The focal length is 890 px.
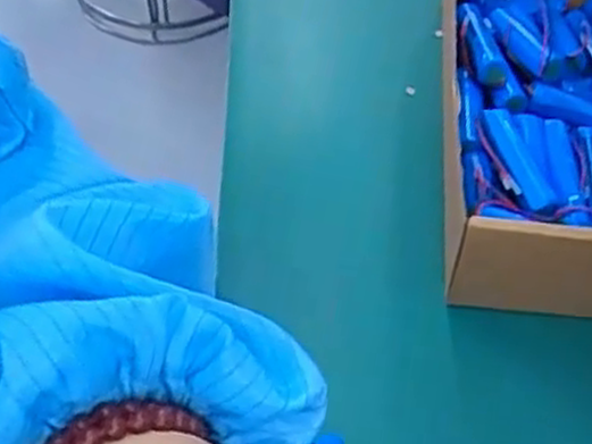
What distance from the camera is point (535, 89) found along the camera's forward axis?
1.278 feet

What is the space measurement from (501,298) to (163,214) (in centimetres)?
15.3

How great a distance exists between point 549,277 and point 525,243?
0.95 inches

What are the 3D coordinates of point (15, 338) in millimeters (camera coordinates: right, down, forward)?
(-64, 26, 208)

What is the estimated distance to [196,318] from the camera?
229 mm

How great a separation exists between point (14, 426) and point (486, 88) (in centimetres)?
26.4

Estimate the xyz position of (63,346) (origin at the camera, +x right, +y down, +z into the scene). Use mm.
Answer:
(-53, 28, 208)

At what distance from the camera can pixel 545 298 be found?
0.35 metres

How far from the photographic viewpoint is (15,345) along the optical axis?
0.21 metres

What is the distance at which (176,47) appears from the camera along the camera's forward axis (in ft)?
5.11

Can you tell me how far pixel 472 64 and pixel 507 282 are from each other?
10.6cm

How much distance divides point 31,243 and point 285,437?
0.08 metres

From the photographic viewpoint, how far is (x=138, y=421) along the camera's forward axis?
0.22 meters

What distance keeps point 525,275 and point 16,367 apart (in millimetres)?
205

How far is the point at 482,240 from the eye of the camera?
0.33 metres

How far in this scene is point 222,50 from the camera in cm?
151.1

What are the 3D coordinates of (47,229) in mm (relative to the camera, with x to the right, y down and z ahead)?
(-66, 2, 240)

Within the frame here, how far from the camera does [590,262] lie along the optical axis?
33.1 centimetres
